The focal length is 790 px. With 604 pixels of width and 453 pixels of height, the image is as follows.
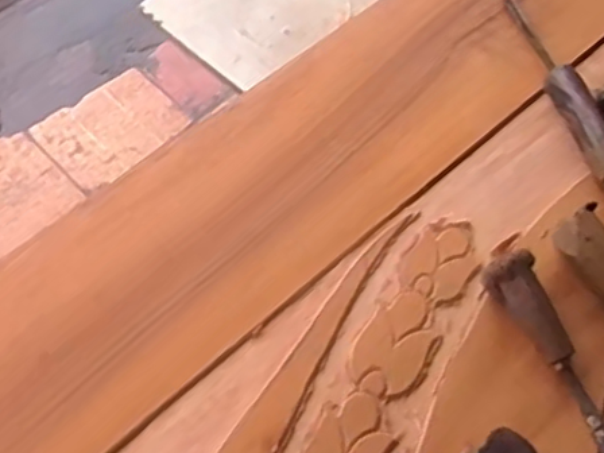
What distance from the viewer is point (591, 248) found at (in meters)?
0.60

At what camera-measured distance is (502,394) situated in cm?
58.3

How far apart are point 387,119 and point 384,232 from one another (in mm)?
120

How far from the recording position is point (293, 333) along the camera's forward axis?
0.62 m

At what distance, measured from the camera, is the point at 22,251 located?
2.073 feet

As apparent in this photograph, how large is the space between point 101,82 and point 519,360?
1.53 m

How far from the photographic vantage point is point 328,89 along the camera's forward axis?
0.72 meters

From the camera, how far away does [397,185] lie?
26.86 inches

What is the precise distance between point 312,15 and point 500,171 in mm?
263

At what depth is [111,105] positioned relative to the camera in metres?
1.85

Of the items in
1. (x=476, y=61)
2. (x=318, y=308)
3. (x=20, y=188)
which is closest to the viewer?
(x=318, y=308)

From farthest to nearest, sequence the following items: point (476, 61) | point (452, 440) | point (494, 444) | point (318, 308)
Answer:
point (476, 61) > point (318, 308) > point (452, 440) > point (494, 444)

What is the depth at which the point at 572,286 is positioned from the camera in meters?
0.63

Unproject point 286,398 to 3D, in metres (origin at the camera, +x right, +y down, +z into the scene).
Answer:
(-0.011, 0.126, 0.588)

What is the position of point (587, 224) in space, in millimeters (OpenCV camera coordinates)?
(221, -2, 609)

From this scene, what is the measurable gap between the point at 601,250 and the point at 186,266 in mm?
325

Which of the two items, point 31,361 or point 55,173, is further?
point 55,173

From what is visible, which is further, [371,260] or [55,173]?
[55,173]

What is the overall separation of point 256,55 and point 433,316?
0.33m

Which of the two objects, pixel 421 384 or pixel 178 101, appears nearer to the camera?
pixel 421 384

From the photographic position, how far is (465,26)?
772mm

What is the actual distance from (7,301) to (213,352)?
0.17m

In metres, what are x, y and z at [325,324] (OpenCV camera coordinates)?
(0.018, 0.076, 0.618)
